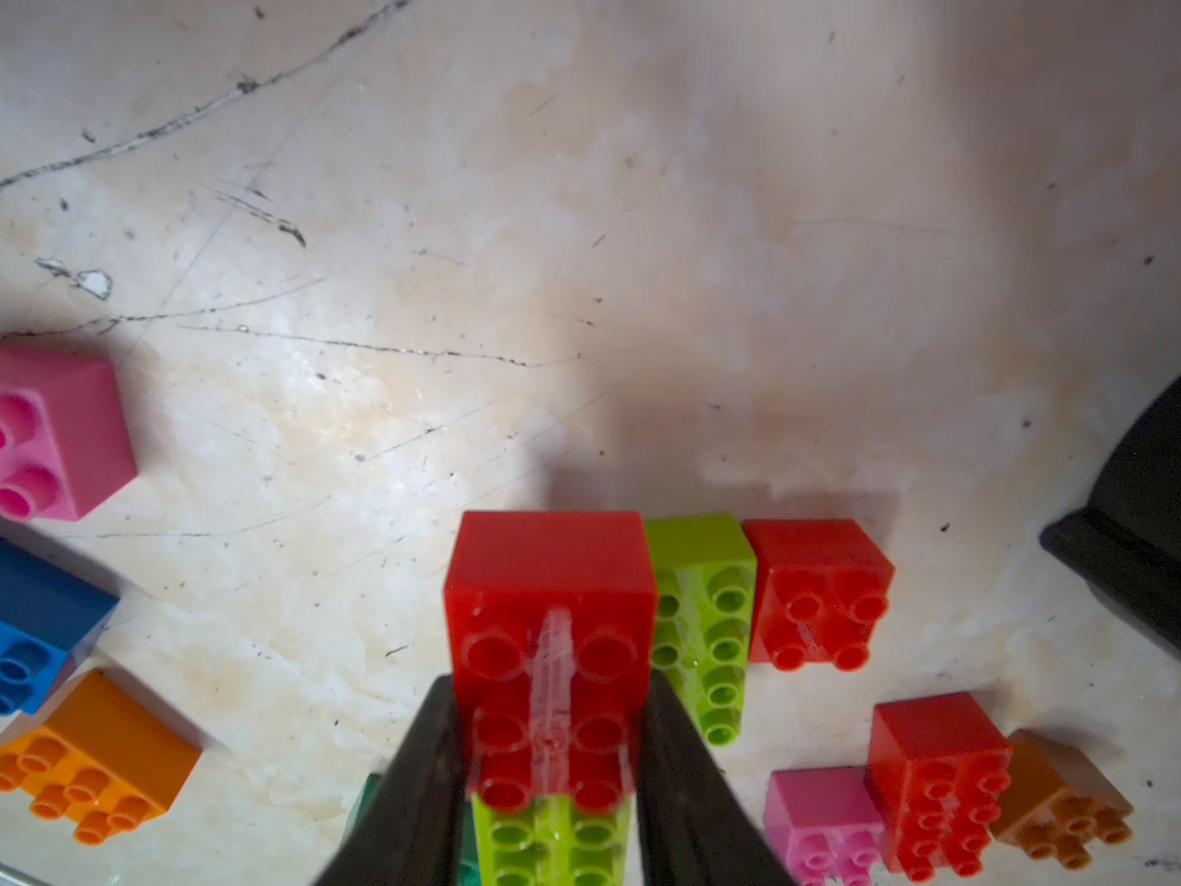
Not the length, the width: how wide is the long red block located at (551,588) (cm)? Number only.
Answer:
3.0
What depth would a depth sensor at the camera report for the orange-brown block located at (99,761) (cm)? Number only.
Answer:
15.5
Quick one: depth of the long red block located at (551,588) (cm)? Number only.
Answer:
7.3
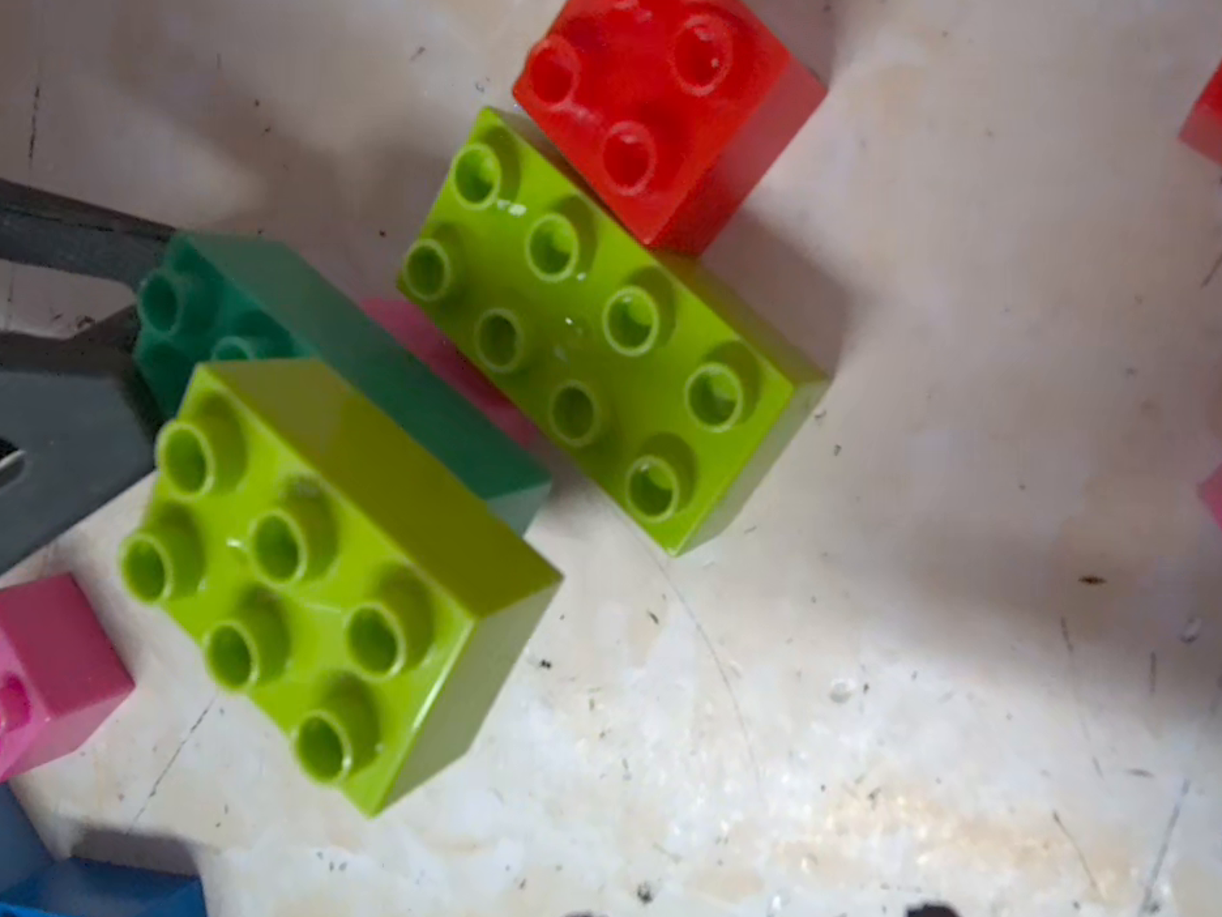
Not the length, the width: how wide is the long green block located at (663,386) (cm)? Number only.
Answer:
3.1
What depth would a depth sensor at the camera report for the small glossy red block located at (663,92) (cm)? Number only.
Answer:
12.4
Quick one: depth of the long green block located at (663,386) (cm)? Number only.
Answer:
12.9
